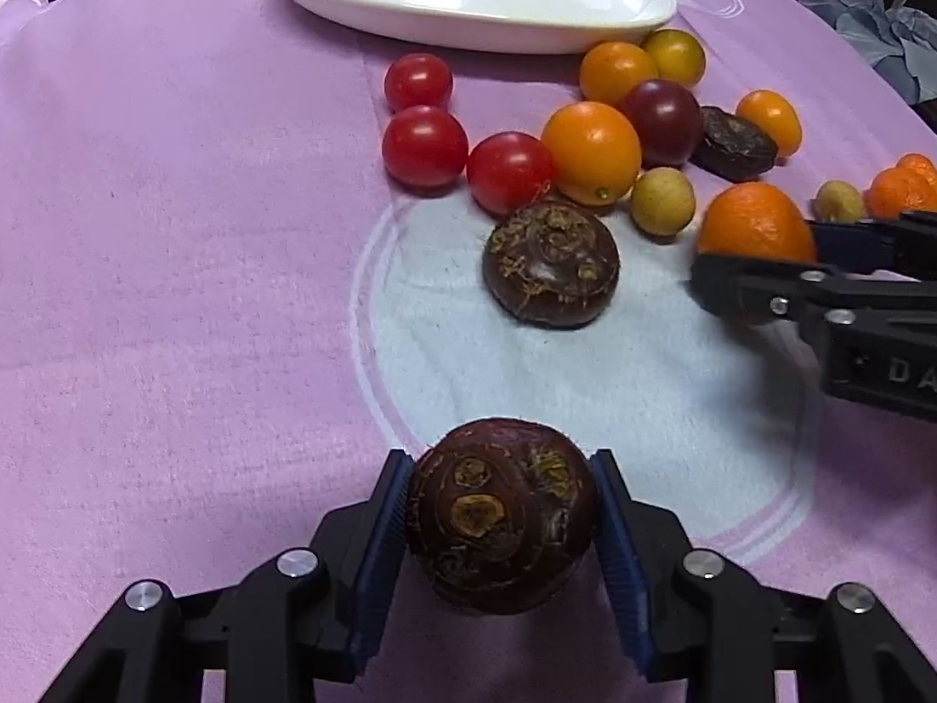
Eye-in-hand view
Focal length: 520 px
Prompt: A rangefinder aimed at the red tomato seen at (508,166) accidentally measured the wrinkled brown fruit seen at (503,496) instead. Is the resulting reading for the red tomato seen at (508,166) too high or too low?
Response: too low

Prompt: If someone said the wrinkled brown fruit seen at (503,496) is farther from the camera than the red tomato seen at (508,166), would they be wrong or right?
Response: wrong

